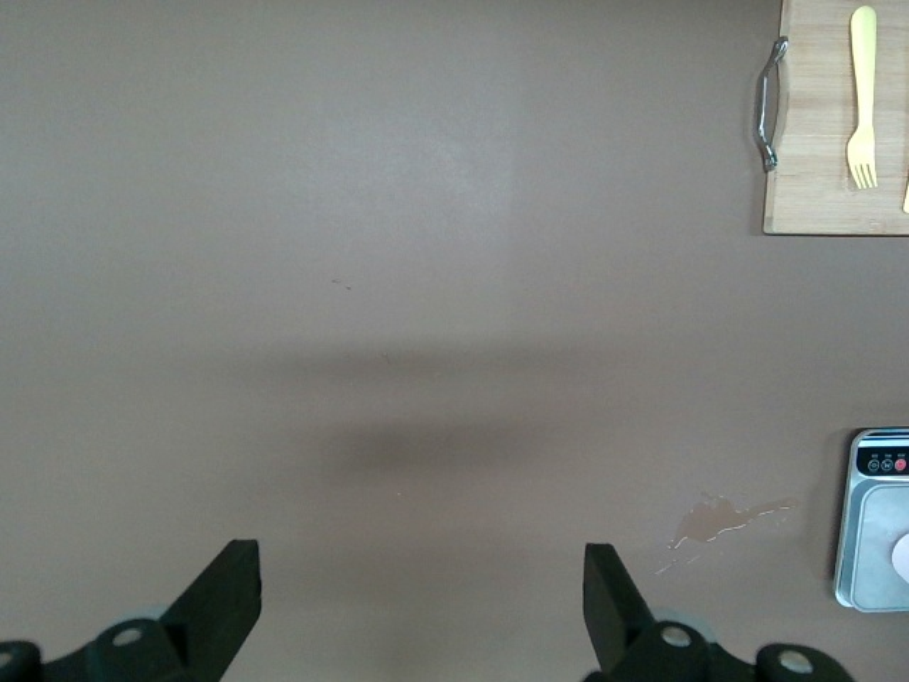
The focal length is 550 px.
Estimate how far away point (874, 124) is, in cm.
50.8
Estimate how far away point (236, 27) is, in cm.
47.4
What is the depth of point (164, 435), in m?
0.539
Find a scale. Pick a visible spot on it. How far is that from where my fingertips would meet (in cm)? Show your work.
Where the fingertips would meet: pixel (424, 555), depth ≈ 16.4 cm
Scale: pixel (872, 557), depth ≈ 57.4 cm
Ahead = object depth − fingertip depth = 57.4 − 16.4 = 41.0 cm
Right of the fingertips ≈ 44.5 cm
Down from the fingertips ≈ 15.9 cm
Distance = √(ahead² + right² + down²) = √(41.0² + 44.5² + 15.9²) = 62.6 cm
